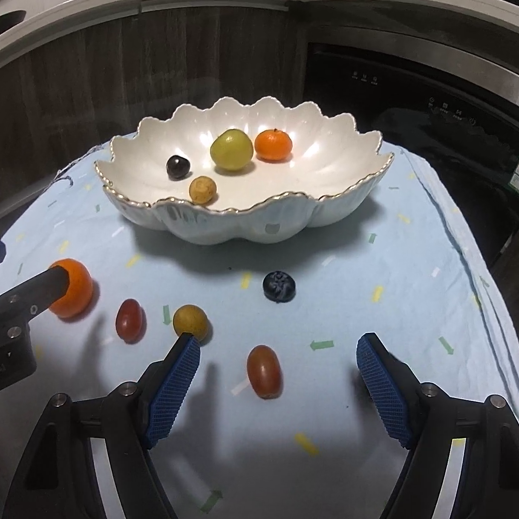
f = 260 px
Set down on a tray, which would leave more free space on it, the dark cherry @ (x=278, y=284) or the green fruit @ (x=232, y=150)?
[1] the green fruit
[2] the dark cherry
2
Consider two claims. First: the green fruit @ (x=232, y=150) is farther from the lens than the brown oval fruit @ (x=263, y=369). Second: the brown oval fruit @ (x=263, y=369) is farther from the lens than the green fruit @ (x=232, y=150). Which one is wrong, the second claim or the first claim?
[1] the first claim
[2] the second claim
2
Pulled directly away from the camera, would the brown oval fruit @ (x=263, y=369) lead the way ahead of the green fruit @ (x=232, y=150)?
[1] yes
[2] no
2
